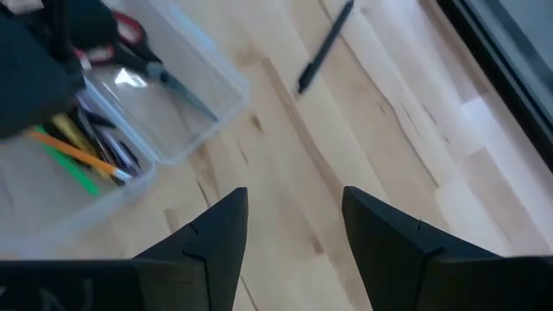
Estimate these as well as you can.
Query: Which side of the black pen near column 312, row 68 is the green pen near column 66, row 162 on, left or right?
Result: Left.
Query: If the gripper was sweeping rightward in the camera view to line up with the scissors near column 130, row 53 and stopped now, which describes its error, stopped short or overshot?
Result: Overshot.
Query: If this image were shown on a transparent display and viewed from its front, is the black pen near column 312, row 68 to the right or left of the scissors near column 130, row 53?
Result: Right.
